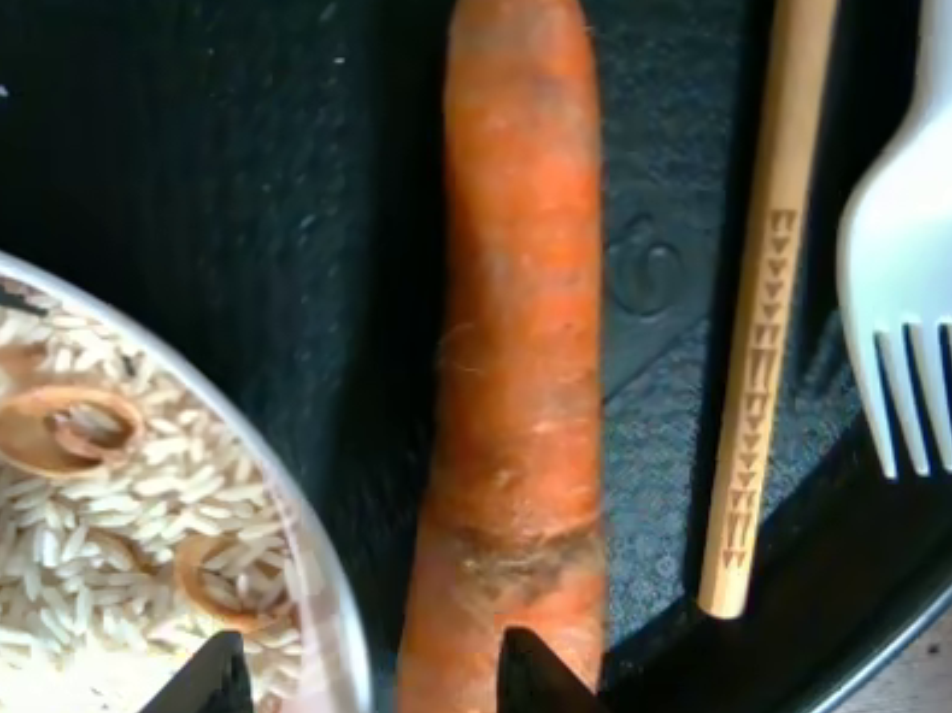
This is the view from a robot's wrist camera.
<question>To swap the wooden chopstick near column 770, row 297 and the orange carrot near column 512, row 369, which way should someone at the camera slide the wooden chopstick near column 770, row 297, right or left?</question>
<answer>Left.</answer>
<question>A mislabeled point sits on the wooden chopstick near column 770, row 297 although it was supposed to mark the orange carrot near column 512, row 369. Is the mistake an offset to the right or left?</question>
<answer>Right.</answer>
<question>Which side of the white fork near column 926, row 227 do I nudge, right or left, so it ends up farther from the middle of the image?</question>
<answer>Left.</answer>
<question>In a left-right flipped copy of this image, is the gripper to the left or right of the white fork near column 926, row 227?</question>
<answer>Right.</answer>
